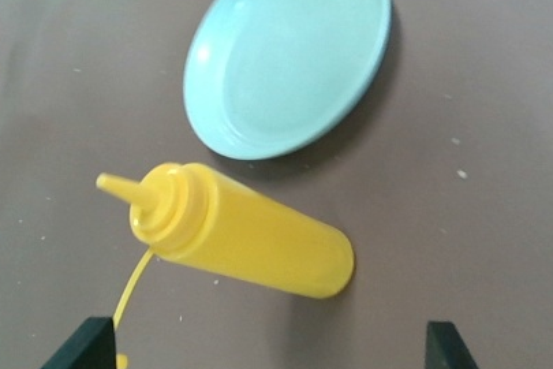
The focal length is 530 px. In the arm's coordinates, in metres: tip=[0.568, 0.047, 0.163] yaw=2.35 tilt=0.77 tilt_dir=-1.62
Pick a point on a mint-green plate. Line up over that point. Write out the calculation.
Mint-green plate: at (287, 47)
Where the gripper would land: (452, 347)
Gap right in the image: about -0.111 m
Gap up in the image: about 0.239 m
Image right, in the arm's axes = (cos(yaw), sin(yaw)) = (cos(2.35), sin(2.35)) = (-0.703, 0.711)
Image up, in the arm's axes = (-sin(yaw), cos(yaw)) = (-0.711, -0.703)
Move = gap right * image right + gap up * image up = -0.111 * (-0.703, 0.711) + 0.239 * (-0.711, -0.703) = (-0.092, -0.247) m
Target = tip + move = (0.568, 0.047) + (-0.092, -0.247) = (0.476, -0.200) m
Distance to move = sqrt((-0.092)^2 + (-0.247)^2) = 0.264 m
Lined up before the move (within 0.02 m)? 0.264 >= 0.02, so no
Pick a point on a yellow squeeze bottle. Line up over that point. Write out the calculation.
Yellow squeeze bottle: at (239, 241)
Where the gripper would land: (452, 347)
Gap right in the image: about -0.052 m
Gap up in the image: about 0.044 m
Image right, in the arm's axes = (cos(yaw), sin(yaw)) = (cos(2.35), sin(2.35)) = (-0.703, 0.711)
Image up, in the arm's axes = (-sin(yaw), cos(yaw)) = (-0.711, -0.703)
Move = gap right * image right + gap up * image up = -0.052 * (-0.703, 0.711) + 0.044 * (-0.711, -0.703) = (0.005, -0.068) m
Target = tip + move = (0.568, 0.047) + (0.005, -0.068) = (0.573, -0.021) m
Distance to move = sqrt(0.005^2 + (-0.068)^2) = 0.068 m
Lined up before the move (within 0.02 m)? 0.068 >= 0.02, so no
